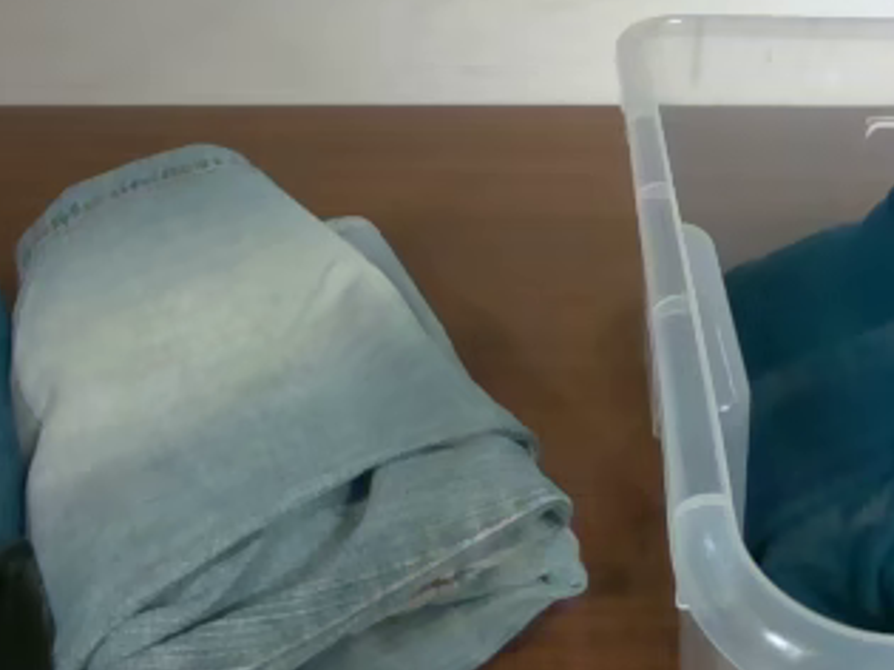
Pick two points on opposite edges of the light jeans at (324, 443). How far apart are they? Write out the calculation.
Physical size ≈ 15.0 cm
Edges: (30, 483), (511, 418)
Size in pixels = √((511 − 30)² + (483 − 418)²) = 485 px
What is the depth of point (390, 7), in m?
0.593
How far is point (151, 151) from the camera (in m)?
0.572
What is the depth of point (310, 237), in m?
0.369
